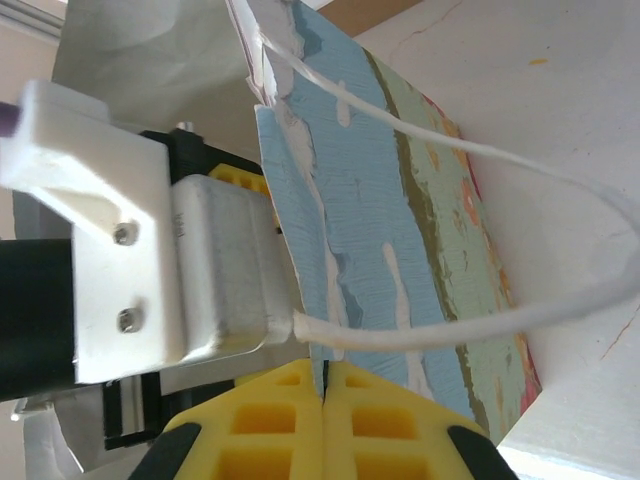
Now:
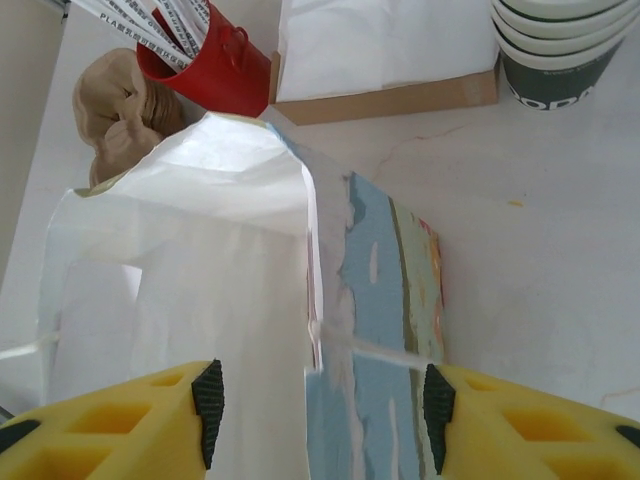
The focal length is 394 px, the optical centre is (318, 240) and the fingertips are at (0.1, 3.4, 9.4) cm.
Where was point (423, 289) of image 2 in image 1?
[435, 154]
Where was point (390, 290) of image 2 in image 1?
[374, 138]
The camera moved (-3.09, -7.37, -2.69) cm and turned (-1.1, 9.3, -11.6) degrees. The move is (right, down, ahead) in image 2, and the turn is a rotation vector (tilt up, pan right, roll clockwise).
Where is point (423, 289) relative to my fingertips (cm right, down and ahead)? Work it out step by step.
Same point in image 1: (435, 154)
Lens distortion: small
With the camera's turn undone = (435, 154) rotated by (1.1, -9.3, 11.6) degrees = (384, 168)
Disparity in y = 168 − 289 = -121 px
Pixels from centre = 168 − 240 = -72 px
Depth = (focal length × move down − pixels from centre × move ahead) / disparity = (394 × (-7.37) − (-72) × (-2.69)) / (-121) = (-2903.78 − 193.68) / (-121) = -3097.46 / (-121) = 25.6 cm
Right of the camera = (x − centre x) × depth / focal length = (423 − 318) × 25.6 / 394 = 6.8 cm
Down from the camera = (y − centre y) × depth / focal length = (289 − 240) × 25.6 / 394 = 3.2 cm
From the fingertips = (right, down, depth) − fingertips = (6.8, 3.2, 25.6) − (0.1, 3.4, 9.4) = (6.7, -0.2, 16.2) cm
Between the fingers? no
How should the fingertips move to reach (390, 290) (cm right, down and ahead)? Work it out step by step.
Same point in image 1: (374, 138)
Lens distortion: small
With the camera's turn undone = (374, 138) rotated by (1.1, -9.3, 11.6) degrees = (330, 138)
Disparity in y = 138 − 290 = -152 px
Pixels from centre = 138 − 240 = -102 px
Depth = (focal length × move down − pixels from centre × move ahead) / disparity = (394 × (-7.37) − (-102) × (-2.69)) / (-152) = (-2903.78 − 274.38) / (-152) = -3178.16 / (-152) = 20.9 cm
Right of the camera = (x − centre x) × depth / focal length = (390 − 318) × 20.9 / 394 = 3.8 cm
Down from the camera = (y − centre y) × depth / focal length = (290 − 240) × 20.9 / 394 = 2.7 cm
From the fingertips = (right, down, depth) − fingertips = (3.8, 2.7, 20.9) − (0.1, 3.4, 9.4) = (3.7, -0.7, 11.5) cm
Between the fingers? no
